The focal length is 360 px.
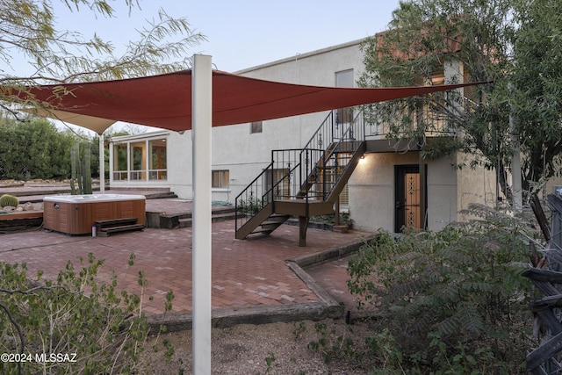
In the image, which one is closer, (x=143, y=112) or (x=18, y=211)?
(x=143, y=112)

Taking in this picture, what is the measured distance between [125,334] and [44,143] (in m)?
27.2

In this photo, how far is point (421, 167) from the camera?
8117mm

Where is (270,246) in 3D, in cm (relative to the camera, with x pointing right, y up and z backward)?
(-24, -128, -773)

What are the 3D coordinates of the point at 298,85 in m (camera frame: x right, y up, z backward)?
(0.17, 1.00, -3.50)

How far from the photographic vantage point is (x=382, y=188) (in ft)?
31.1

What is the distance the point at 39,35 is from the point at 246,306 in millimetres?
3251

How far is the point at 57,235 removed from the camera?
8.84 metres

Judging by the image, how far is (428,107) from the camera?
7023mm

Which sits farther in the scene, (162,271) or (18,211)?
(18,211)

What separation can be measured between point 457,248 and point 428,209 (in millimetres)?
6175

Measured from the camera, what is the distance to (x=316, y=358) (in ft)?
10.3

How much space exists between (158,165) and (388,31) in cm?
1802

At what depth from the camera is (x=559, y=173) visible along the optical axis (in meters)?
6.28

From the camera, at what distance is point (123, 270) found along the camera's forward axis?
5645mm

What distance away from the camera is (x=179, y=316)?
12.2ft

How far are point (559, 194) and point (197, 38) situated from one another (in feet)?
10.0

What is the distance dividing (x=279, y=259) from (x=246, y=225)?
1.98 meters

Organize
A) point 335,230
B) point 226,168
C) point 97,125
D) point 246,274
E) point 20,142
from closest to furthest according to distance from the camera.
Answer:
point 246,274
point 97,125
point 335,230
point 226,168
point 20,142

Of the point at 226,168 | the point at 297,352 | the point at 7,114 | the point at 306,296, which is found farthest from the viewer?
the point at 226,168

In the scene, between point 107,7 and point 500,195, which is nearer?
point 107,7

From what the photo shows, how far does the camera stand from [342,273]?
6.28 metres

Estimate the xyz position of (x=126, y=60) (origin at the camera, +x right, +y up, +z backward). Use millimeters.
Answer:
(-1383, 1142, -3193)
